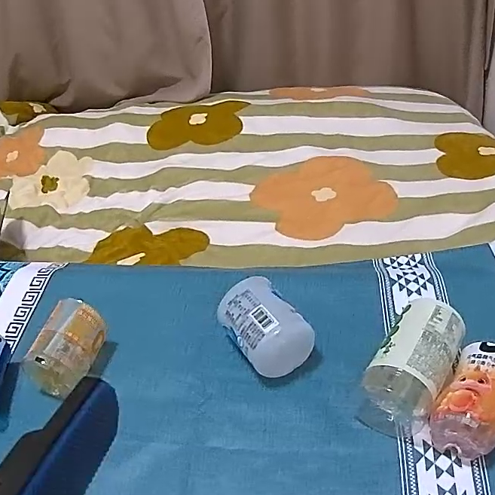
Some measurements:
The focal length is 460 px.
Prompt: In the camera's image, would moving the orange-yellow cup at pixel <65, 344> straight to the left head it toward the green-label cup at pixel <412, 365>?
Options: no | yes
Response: no

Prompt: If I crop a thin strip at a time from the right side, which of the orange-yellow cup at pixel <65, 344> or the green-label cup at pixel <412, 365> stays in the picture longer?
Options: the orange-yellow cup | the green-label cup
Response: the orange-yellow cup

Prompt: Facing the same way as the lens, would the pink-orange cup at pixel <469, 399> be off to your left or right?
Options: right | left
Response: right

